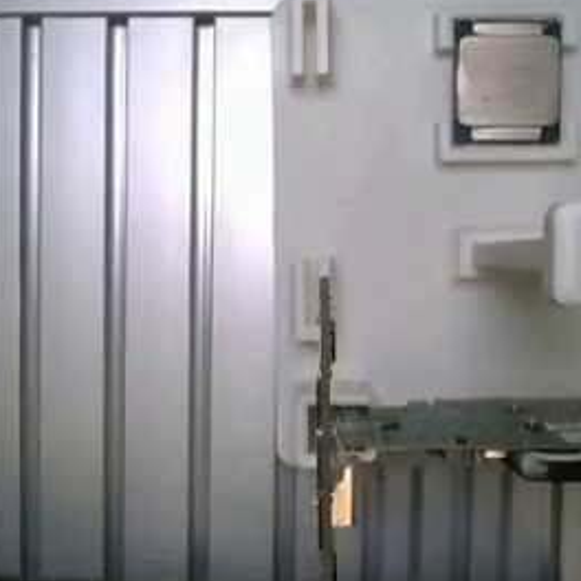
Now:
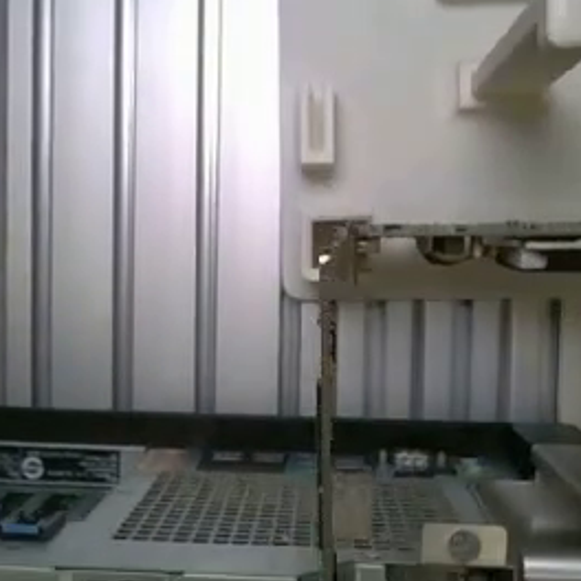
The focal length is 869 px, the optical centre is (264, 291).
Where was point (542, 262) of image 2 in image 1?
[545, 469]
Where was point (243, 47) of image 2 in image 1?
[237, 207]
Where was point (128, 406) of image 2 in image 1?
[119, 572]
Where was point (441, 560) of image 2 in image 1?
out of view
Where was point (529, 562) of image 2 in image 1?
out of view
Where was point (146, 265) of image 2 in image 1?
[137, 429]
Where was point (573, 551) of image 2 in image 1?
out of view
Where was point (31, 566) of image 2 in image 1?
out of view
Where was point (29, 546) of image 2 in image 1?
out of view
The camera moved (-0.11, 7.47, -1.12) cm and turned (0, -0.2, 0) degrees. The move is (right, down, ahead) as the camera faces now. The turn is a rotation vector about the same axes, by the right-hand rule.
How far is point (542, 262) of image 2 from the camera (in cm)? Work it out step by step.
In image 1: (545, 469)
Lens distortion: small
Corrected for the turn = (545, 469) rotated by (0, 0.2, 0) degrees = (548, 469)
Disparity in y = 469 − 262 = 207 px
Pixels from centre = 469 − 291 = 178 px
Depth = (focal length × move down − pixels from centre × move ahead) / disparity = (869 × 7.47 − 178 × (-1.12)) / 207 = (6491.43 − (-199.36)) / 207 = 6690.79 / 207 = 32.3 cm
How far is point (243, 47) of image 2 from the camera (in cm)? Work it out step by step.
In image 1: (237, 207)
Lens distortion: small
Corrected for the turn = (237, 207) rotated by (0, 0.2, 0) degrees = (240, 207)
Disparity in y = 207 − 47 = 160 px
Pixels from centre = 207 − 291 = -84 px
Depth = (focal length × move down − pixels from centre × move ahead) / disparity = (869 × 7.47 − (-84) × (-1.12)) / 160 = (6491.43 − 94.08) / 160 = 6397.35 / 160 = 40.0 cm
